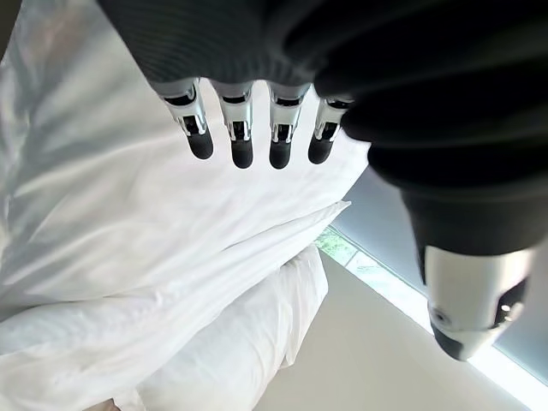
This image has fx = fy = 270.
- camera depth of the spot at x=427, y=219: 0.081 meters
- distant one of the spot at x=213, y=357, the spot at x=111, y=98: the spot at x=213, y=357
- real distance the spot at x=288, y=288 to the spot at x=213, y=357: 0.471 meters
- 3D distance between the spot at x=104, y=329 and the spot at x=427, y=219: 0.344 meters
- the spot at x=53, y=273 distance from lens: 0.256 meters
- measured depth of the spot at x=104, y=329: 0.297 meters
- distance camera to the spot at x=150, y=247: 0.312 meters
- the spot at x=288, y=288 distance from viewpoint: 1.055 meters
